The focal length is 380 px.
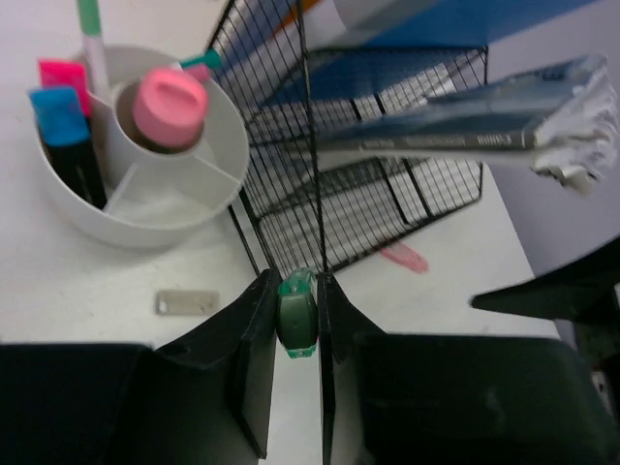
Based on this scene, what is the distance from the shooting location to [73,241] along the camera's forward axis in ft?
1.029

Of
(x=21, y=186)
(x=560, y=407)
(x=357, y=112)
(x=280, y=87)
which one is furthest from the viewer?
(x=357, y=112)

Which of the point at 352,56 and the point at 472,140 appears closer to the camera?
the point at 472,140

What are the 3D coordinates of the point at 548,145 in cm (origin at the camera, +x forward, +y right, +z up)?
(22.2, 14.0, 5.4)

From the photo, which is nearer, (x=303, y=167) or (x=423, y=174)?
(x=303, y=167)

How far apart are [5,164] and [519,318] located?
70.6 centimetres

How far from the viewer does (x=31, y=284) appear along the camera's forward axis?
11.46 inches

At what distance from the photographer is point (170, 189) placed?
31.3cm

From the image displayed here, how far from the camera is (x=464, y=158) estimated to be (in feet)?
0.832

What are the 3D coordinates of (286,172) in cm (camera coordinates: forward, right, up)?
(43.6, -3.0, 7.4)

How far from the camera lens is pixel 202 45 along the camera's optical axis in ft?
1.420

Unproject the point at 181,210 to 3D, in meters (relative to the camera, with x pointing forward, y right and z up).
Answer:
(0.325, -0.113, 0.023)

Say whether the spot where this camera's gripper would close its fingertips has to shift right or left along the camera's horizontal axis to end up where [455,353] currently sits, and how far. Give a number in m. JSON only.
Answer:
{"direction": "right", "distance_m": 0.019}

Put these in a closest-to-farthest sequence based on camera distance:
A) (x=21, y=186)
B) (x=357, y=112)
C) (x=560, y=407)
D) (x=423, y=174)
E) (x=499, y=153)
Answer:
(x=560, y=407) < (x=499, y=153) < (x=21, y=186) < (x=357, y=112) < (x=423, y=174)

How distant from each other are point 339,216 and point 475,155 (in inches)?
9.51

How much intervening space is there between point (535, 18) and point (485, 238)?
1.256 ft

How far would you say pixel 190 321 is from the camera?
1.141 ft

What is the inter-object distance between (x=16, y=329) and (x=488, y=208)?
0.664m

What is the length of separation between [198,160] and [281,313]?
8.18 inches

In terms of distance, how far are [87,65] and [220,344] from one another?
279 millimetres

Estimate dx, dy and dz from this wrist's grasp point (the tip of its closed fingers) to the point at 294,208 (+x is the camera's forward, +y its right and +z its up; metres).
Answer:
(0.290, -0.016, 0.050)

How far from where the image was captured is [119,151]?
10.27 inches

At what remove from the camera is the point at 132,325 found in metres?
0.321

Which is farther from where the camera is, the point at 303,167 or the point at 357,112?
the point at 357,112

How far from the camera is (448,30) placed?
0.285m

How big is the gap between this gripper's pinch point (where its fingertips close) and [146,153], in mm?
165

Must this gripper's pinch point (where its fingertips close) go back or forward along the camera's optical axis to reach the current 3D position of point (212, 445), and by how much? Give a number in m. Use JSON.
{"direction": "back", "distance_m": 0.085}
